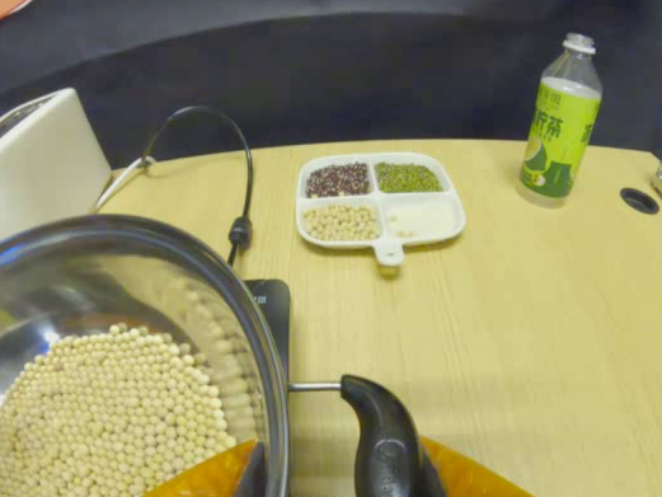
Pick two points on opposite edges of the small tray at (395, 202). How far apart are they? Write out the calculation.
Physical size ≈ 16.2 cm
Opposite edges: (296, 209), (463, 209)
Size in the image = 463 - 296 = 167 px
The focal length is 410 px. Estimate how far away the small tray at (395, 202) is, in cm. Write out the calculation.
Distance from the camera = focal length * physical size / size in the image = 410 * 16.2 / 167 = 39.8 cm
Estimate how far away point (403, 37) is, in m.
0.46
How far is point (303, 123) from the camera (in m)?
0.55
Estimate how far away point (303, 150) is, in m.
0.49
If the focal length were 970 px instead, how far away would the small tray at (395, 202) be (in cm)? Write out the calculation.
Distance from the camera = focal length * physical size / size in the image = 970 * 16.2 / 167 = 94.1 cm
